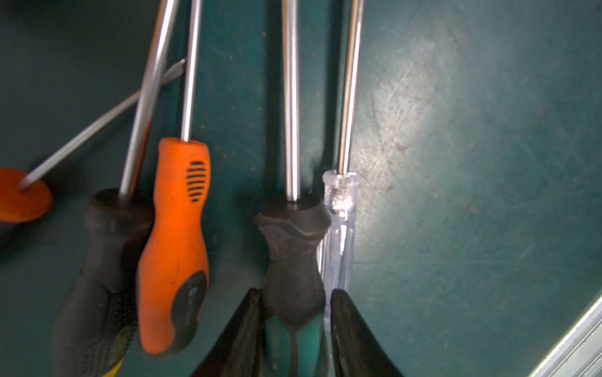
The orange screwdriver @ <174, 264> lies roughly 54 mm from the fingertips.
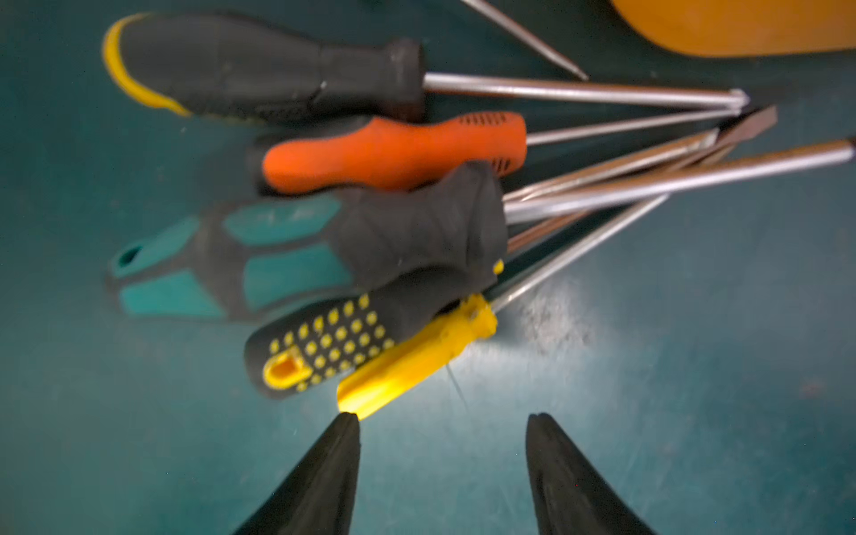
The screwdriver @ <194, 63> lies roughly 119 mm from the fingertips.
